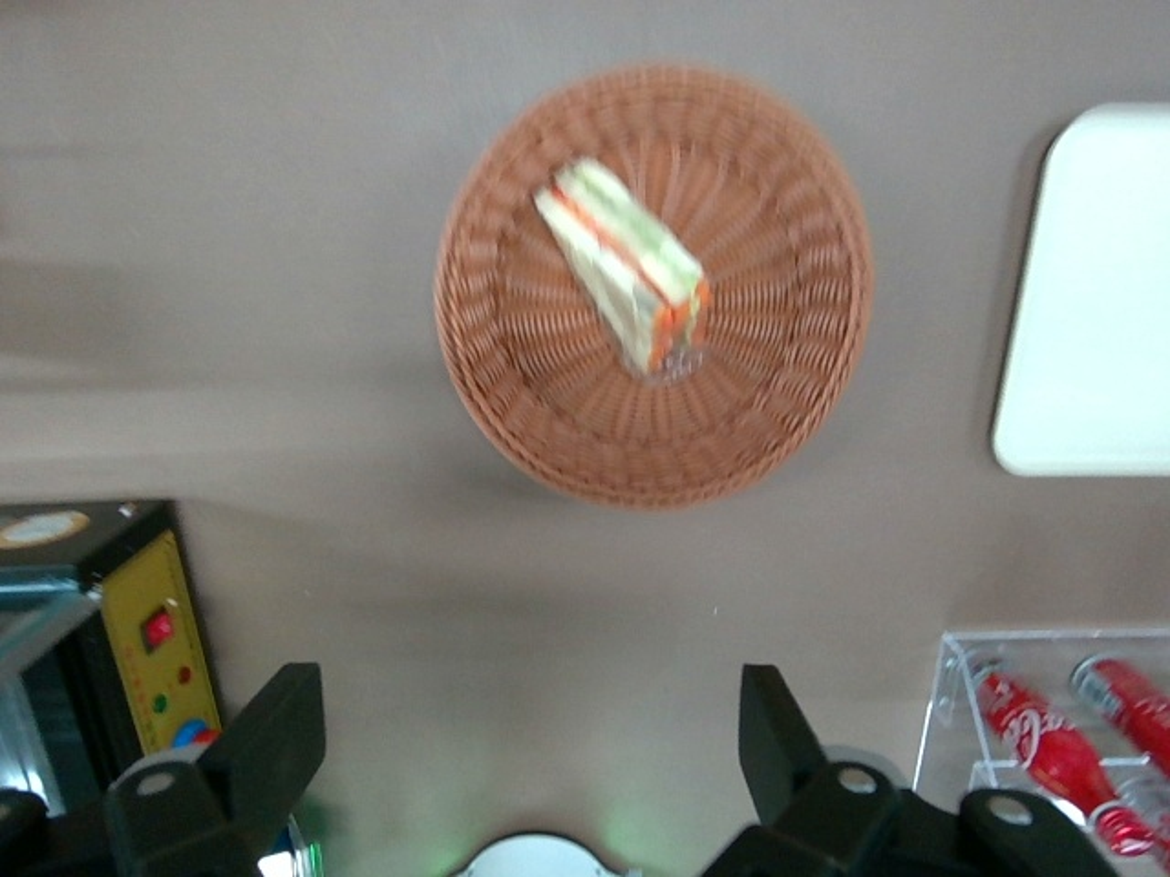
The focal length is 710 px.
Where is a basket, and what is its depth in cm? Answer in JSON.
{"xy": [768, 404], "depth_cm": 53.0}
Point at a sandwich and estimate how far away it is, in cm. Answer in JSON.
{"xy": [622, 282], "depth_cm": 41.6}
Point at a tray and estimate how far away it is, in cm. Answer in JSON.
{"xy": [1097, 311], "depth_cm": 53.1}
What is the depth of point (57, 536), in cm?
50.6
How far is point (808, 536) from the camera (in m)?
0.59
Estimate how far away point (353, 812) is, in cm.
68.0
